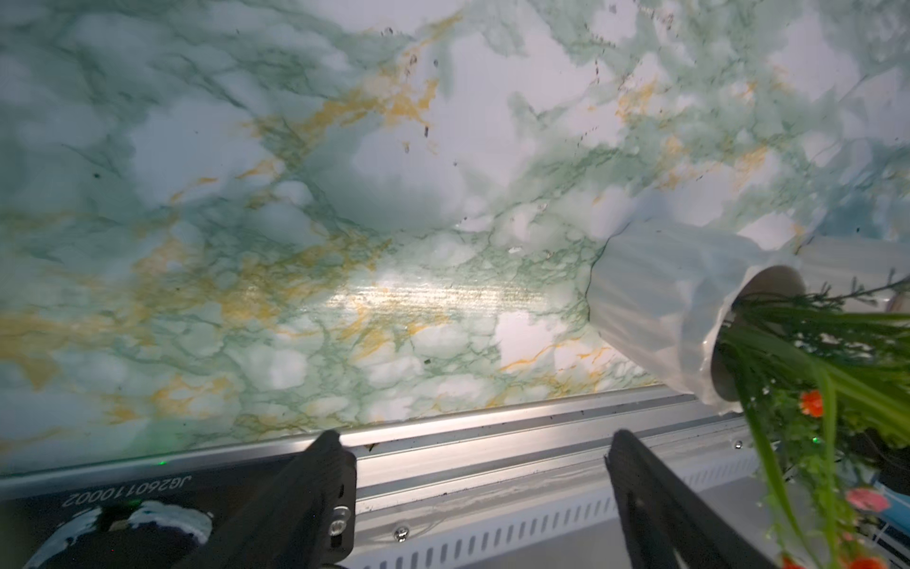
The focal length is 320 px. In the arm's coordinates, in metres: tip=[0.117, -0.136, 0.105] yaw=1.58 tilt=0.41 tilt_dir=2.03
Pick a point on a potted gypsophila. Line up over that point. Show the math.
Potted gypsophila: pixel (703, 305)
Going straight down, the gripper lands at: (407, 316)
Error right in the picture ≈ 0.127 m
Error up in the picture ≈ 0.015 m
Picture right, in the arm's axes = (cos(yaw), sin(yaw)) = (cos(1.58), sin(1.58)) = (-0.009, 1.000)
Picture up, in the arm's axes = (-sin(yaw), cos(yaw)) = (-1.000, -0.009)
Move = error right × picture right + error up × picture up = 0.127 × (-0.009, 1.000) + 0.015 × (-1.000, -0.009) = (-0.016, 0.127) m
Target = tip + move = (0.117, -0.136) + (-0.016, 0.127) = (0.101, -0.009) m
Length of the move = √((-0.016)² + 0.127²) = 0.128 m
Lined up before moving (within 0.02 m)? 0.128 ≥ 0.02, so no
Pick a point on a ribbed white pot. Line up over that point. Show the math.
Ribbed white pot: pixel (671, 273)
Going straight down, the gripper lands at: (407, 316)
Error right in the picture ≈ 0.131 m
Error up in the picture ≈ 0.023 m
Picture right, in the arm's axes = (cos(yaw), sin(yaw)) = (cos(1.58), sin(1.58)) = (-0.009, 1.000)
Picture up, in the arm's axes = (-sin(yaw), cos(yaw)) = (-1.000, -0.009)
Move = error right × picture right + error up × picture up = 0.131 × (-0.009, 1.000) + 0.023 × (-1.000, -0.009) = (-0.024, 0.131) m
Target = tip + move = (0.117, -0.136) + (-0.024, 0.131) = (0.093, -0.005) m
Length of the move = √((-0.024)² + 0.131²) = 0.133 m
Lined up before moving (within 0.02 m)? 0.133 ≥ 0.02, so no
